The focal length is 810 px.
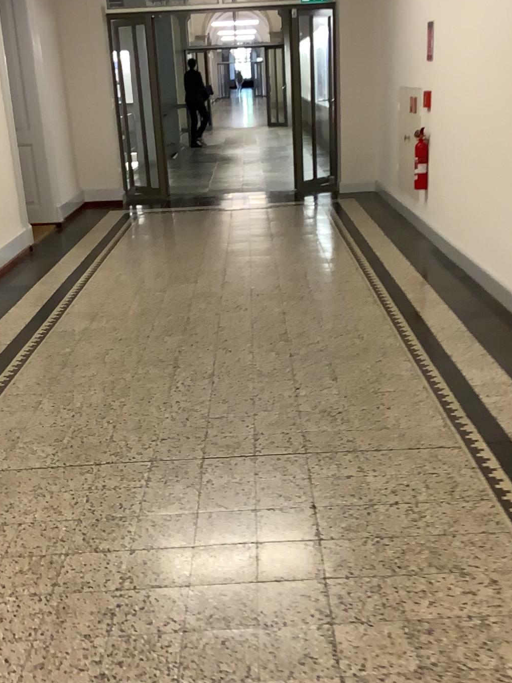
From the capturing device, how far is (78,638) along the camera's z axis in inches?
85.3

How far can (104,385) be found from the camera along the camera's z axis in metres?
3.93

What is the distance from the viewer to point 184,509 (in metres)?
2.77

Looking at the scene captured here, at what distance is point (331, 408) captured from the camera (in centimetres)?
356

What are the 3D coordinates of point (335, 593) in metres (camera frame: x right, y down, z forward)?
(0.22, 0.71, 2.30)

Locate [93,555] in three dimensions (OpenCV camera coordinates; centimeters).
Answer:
(-51, 67, 254)

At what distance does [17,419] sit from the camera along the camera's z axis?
11.8ft

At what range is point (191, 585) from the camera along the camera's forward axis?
93.2 inches

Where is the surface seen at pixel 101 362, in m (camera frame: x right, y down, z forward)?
(-0.81, 0.11, 4.24)

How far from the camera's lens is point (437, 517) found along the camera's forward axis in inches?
104

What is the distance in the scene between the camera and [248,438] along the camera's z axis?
329 cm

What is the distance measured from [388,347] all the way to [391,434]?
3.48ft

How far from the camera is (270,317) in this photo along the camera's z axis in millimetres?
4857

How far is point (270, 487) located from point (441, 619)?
34.9 inches
